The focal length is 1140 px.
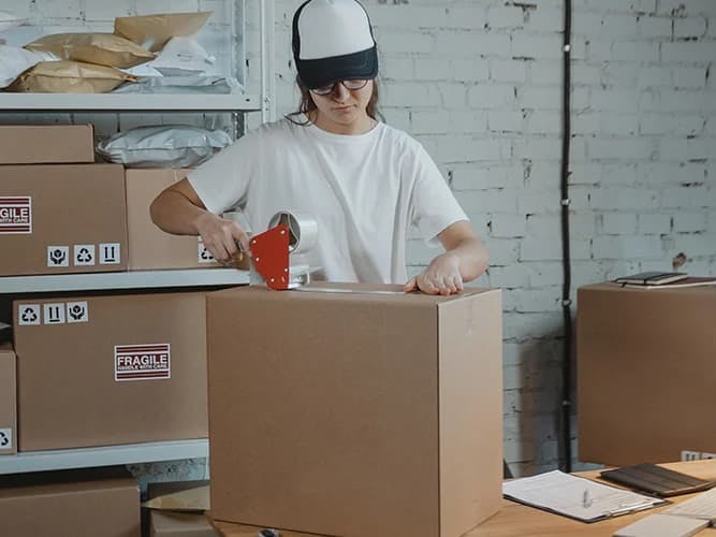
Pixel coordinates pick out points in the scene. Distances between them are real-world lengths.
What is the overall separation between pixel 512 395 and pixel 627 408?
49cm

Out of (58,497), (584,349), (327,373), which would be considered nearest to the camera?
(327,373)

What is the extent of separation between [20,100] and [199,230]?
3.05 feet

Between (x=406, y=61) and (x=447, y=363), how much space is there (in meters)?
2.00

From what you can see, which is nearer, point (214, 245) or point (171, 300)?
point (214, 245)

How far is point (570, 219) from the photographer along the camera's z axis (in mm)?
3622

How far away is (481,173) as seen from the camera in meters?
3.52

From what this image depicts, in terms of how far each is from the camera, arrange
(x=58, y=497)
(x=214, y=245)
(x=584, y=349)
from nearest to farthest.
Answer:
(x=214, y=245)
(x=58, y=497)
(x=584, y=349)

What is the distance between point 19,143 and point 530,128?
1.59m

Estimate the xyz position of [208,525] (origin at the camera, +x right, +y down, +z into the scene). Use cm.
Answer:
(-36, 63, 278)

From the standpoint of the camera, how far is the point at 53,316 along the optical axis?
2784mm

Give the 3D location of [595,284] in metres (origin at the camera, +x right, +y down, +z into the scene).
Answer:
(0.72, 0.05, 3.41)

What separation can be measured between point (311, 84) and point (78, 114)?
125cm

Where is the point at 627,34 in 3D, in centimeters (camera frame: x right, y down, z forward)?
(87, -75, 365)

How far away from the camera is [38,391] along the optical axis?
2779mm

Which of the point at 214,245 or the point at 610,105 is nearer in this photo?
the point at 214,245

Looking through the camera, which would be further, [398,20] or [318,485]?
[398,20]

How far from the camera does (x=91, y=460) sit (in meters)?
2.79

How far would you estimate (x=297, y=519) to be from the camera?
1.65m

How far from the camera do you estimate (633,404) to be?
10.4 ft

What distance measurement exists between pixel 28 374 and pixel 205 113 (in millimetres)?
902

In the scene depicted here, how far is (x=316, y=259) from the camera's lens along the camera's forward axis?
2.23 meters

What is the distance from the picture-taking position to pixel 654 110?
3704 millimetres
